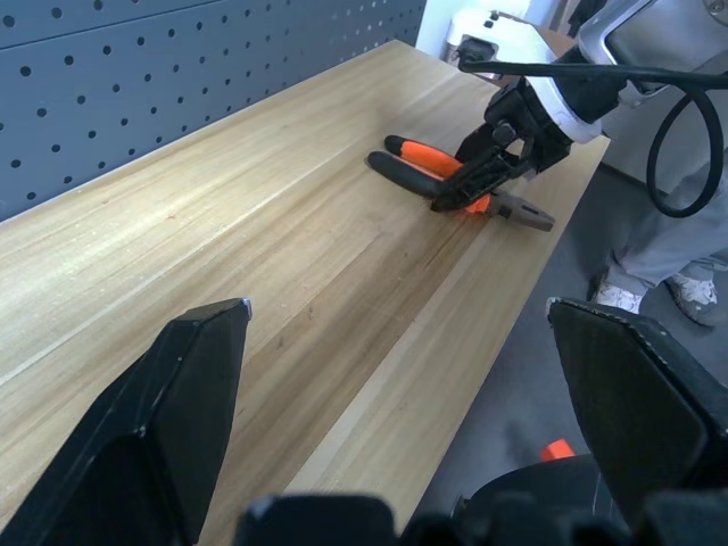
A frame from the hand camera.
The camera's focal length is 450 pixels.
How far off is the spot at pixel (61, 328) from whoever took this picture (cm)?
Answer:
23.5 cm
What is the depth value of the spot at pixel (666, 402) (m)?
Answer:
0.067 m
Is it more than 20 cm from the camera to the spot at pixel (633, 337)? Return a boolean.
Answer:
False
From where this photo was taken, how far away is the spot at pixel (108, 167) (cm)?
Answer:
31.6 cm
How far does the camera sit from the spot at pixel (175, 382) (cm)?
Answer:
6.7 cm
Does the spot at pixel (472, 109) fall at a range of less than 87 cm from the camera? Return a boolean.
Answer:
True
